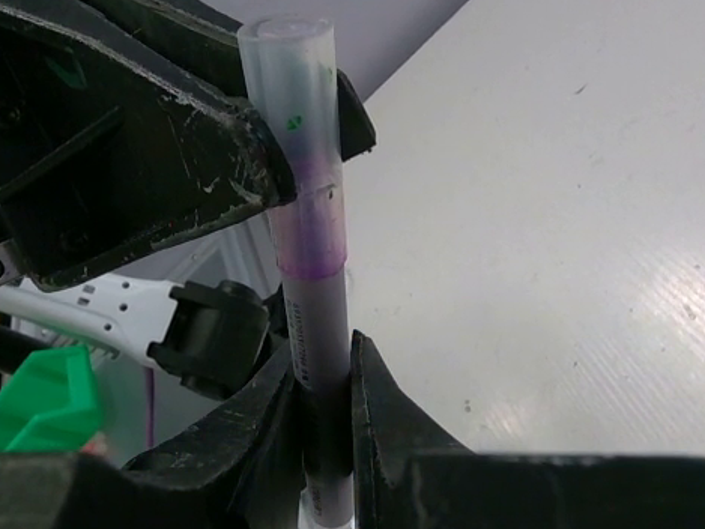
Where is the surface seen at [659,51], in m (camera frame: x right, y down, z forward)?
(0.244, -0.169, 0.470)

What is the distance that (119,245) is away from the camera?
118mm

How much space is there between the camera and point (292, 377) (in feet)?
0.372

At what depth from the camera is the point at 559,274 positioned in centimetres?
43.7

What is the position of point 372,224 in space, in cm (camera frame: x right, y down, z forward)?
(1.9, -4.0, 59.3)

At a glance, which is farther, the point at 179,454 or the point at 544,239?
the point at 544,239

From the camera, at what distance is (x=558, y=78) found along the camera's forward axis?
524 millimetres

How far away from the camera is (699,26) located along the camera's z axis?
457 millimetres

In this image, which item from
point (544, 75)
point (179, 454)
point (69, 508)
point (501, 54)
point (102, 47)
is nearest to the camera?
point (69, 508)

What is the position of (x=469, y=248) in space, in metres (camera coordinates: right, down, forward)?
(0.099, -0.013, 0.501)

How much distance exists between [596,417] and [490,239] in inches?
6.74

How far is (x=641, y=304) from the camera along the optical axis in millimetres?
390

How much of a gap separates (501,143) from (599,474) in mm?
527

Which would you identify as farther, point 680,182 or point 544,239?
point 544,239

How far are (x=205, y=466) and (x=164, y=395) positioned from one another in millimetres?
655

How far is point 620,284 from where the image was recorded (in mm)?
405

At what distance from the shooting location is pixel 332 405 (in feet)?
0.383

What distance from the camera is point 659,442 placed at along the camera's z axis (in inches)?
13.65

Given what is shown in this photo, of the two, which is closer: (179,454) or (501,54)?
(179,454)

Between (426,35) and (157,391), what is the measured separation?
52.4cm

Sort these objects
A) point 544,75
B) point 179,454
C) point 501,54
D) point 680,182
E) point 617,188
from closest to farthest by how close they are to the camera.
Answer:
point 179,454 < point 680,182 < point 617,188 < point 544,75 < point 501,54

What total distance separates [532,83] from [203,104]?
0.512 m

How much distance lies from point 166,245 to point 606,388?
1.134 ft
